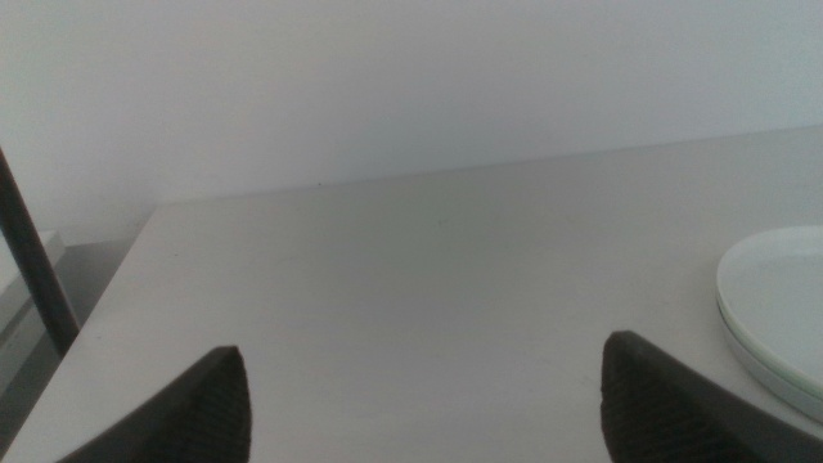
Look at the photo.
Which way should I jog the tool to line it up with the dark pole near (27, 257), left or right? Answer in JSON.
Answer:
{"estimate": "left"}
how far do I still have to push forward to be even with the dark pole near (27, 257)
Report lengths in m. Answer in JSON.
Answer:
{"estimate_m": 0.261}
